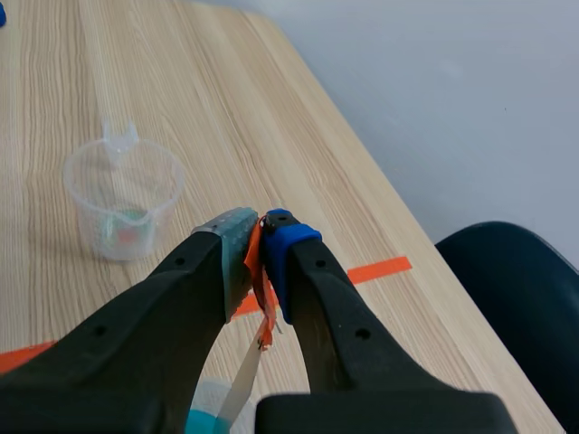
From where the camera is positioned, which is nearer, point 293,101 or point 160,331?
point 160,331

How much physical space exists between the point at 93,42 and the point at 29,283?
0.405 meters

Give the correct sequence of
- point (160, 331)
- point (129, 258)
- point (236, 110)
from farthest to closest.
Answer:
point (236, 110), point (129, 258), point (160, 331)

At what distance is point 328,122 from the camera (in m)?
0.620

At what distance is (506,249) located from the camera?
1.574ft

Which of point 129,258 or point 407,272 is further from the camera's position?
point 407,272

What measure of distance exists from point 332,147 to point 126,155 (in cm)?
32.9

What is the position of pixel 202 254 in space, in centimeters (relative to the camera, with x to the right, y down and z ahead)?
(-2.4, 1.0, 9.1)

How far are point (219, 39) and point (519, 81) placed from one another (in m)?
0.674

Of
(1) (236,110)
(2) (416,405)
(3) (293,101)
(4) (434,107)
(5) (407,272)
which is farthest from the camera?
(4) (434,107)

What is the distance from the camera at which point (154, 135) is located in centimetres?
45.7

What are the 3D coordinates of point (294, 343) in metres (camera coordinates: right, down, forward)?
(-0.001, 0.126, 0.347)

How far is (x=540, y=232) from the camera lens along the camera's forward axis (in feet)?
3.582

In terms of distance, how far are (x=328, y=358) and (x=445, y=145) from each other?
994mm

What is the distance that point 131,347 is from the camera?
2.46 inches

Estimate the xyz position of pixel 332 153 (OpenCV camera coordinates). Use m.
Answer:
(0.060, -0.098, 0.566)

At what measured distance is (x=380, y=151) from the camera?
1.006 metres

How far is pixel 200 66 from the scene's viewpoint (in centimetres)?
58.9

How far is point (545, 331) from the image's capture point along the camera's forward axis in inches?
17.15

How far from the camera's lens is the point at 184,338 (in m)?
0.083

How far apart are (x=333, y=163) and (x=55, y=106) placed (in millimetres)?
378

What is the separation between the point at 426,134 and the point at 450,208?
285mm
